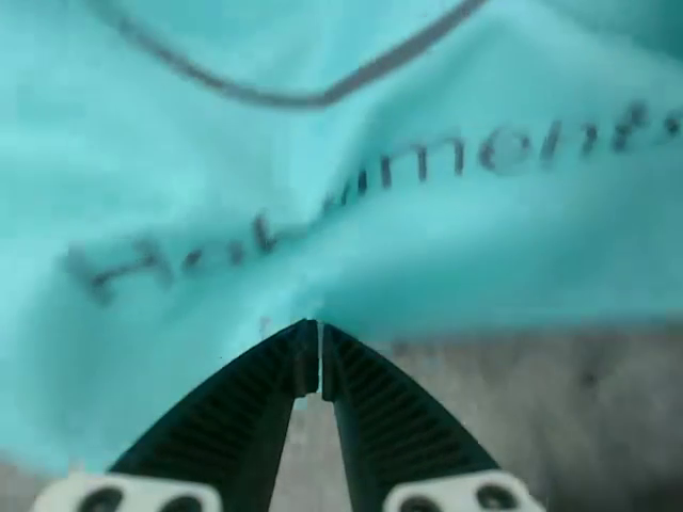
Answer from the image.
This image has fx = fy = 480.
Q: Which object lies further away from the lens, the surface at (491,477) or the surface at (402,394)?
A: the surface at (402,394)
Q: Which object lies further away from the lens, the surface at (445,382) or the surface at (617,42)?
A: the surface at (445,382)
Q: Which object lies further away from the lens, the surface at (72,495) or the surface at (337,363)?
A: the surface at (337,363)
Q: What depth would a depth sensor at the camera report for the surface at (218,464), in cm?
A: Somewhere near 8.2 centimetres.
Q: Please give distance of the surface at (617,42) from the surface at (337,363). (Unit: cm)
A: Around 10.3 centimetres.
